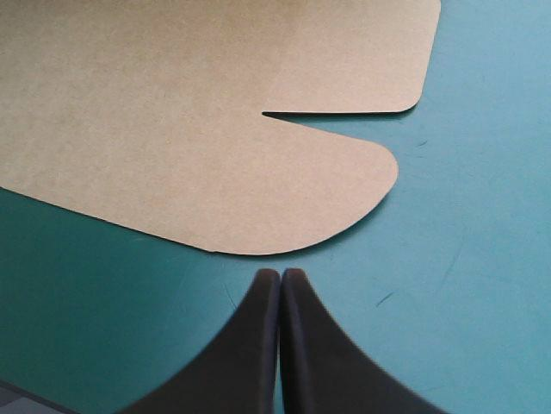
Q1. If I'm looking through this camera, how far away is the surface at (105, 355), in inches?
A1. 8.7 inches

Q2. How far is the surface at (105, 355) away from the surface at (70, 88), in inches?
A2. 7.2 inches

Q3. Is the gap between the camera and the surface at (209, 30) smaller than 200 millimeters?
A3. No

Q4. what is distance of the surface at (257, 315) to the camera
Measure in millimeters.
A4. 91 millimeters

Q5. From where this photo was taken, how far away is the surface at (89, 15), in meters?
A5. 0.331 meters

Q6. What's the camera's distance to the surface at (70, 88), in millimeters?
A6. 299 millimeters

